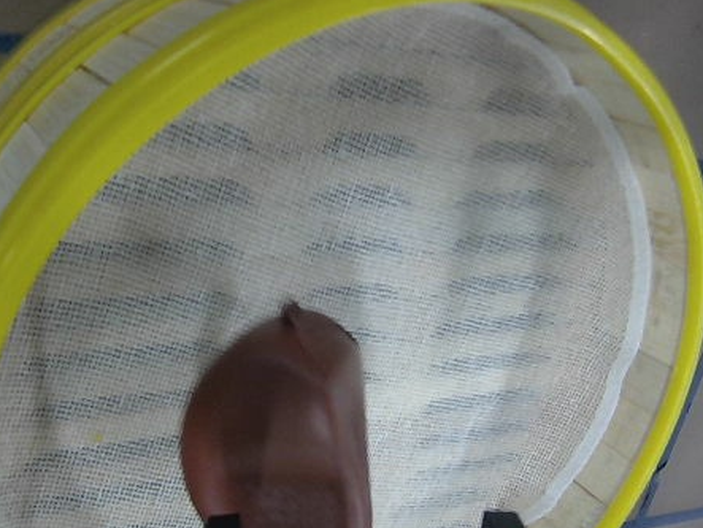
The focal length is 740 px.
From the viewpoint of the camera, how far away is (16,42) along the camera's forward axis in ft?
0.730

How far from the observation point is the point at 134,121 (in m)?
0.133

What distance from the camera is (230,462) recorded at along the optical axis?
0.628ft

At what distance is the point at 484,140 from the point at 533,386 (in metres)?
0.095

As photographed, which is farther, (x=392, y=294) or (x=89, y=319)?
(x=392, y=294)

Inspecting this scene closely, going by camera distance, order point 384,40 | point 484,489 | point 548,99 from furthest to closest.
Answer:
1. point 484,489
2. point 548,99
3. point 384,40

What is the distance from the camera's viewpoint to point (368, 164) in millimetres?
202

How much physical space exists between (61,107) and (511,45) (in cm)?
11.6

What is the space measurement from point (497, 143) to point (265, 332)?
0.288 ft

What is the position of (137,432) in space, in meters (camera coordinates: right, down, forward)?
(-0.058, 0.045, 0.193)

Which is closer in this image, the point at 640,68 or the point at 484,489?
the point at 640,68

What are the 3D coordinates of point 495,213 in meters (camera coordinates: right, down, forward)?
(0.044, -0.016, 0.232)

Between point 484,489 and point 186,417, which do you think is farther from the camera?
point 484,489

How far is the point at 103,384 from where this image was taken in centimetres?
18.3

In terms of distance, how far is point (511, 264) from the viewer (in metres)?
0.242

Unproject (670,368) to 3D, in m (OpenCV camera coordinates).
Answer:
(0.104, 0.034, 0.247)

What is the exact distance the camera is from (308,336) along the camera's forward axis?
0.200 meters

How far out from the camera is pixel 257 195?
18.8cm

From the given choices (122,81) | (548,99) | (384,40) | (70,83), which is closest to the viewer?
(122,81)

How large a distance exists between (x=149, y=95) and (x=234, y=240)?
0.201ft

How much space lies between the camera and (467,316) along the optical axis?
0.794ft

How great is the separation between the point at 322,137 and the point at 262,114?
0.062 ft

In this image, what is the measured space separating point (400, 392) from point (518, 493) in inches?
2.76
